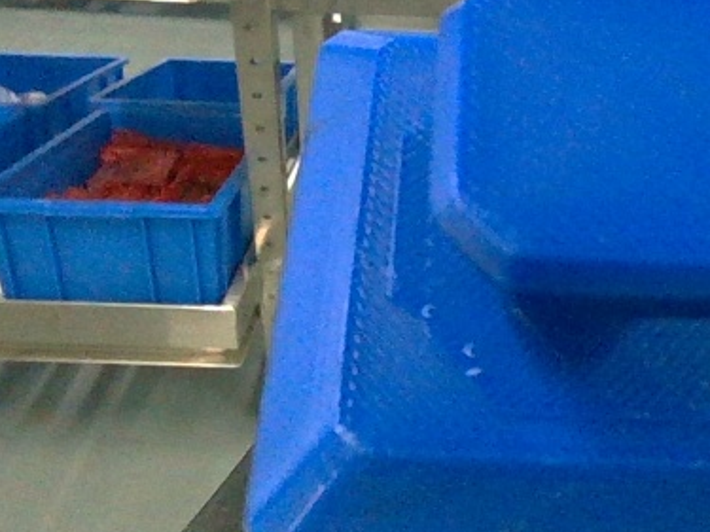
(1) Which is farther away in this picture, point (x=400, y=192) or point (x=209, y=250)?
Solution: Point (x=209, y=250)
(2) Could you tell me how far apart point (x=400, y=192) and point (x=182, y=148) really are? Round it.
Solution: 149 cm
(3) In this picture, how far from the camera is point (x=315, y=220)? Round it.
Solution: 7 cm
(4) farther from camera: point (x=228, y=273) or point (x=182, y=148)?
Solution: Point (x=182, y=148)
(5) What's the depth of point (x=273, y=479) in this frame? Round it.
Solution: 6 cm
(6) Point (x=315, y=220) is how far from point (x=209, y=250)? Round it.
Solution: 109 cm
(7) What distance is point (x=394, y=290) from the camera at? Round it.
Solution: 6 cm
(8) What distance separates point (x=394, y=290) from point (x=228, y=273)? Round it.
Solution: 116 cm
